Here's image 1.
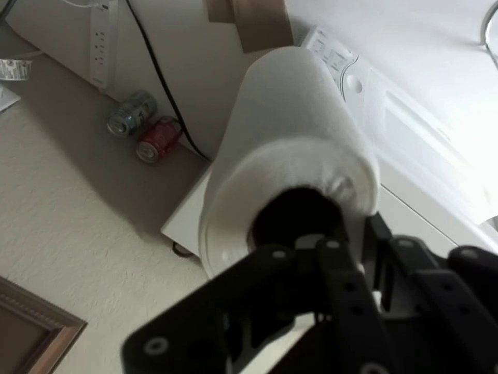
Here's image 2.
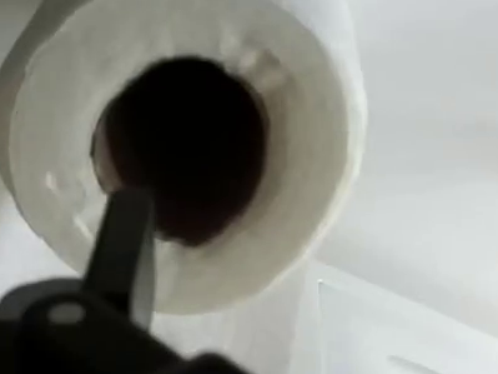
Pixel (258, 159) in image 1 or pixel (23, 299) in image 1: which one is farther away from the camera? Pixel (23, 299) in image 1.
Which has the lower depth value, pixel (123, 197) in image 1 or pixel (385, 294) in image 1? Pixel (385, 294) in image 1.
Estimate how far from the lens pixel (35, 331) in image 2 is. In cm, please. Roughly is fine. About 11 centimeters.
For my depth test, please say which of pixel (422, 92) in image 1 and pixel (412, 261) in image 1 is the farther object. Pixel (422, 92) in image 1.
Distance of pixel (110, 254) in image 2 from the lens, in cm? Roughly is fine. About 13 centimeters.
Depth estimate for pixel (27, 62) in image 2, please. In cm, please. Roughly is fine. About 19 centimeters.
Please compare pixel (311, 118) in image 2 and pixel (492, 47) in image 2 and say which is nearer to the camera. Pixel (311, 118) in image 2.
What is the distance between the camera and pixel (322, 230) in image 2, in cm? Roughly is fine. About 21 centimeters.
